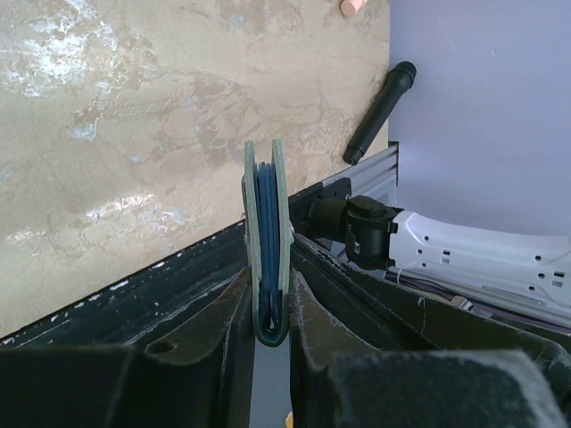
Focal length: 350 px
Operator: In this photo, does the card holder at pixel 266,223 lie less than 0.09 metres from the point the shot was taken from?
A. No
B. Yes
Robot: A
Operator: How far back from the point at 27,235 is the point at 424,100 along the optical axis?
A. 0.391 metres
B. 1.627 metres
C. 0.798 metres
D. 0.192 metres
Robot: A
Operator: how far away is the point at 446,81 from the camera in this shot
A. 0.293 metres
B. 0.626 metres
Robot: B
